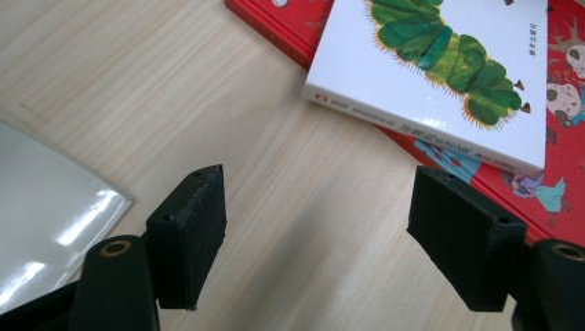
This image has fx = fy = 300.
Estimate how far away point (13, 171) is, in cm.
14.0
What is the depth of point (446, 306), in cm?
15.0
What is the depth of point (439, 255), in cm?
8.7
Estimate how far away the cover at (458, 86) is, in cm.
16.8
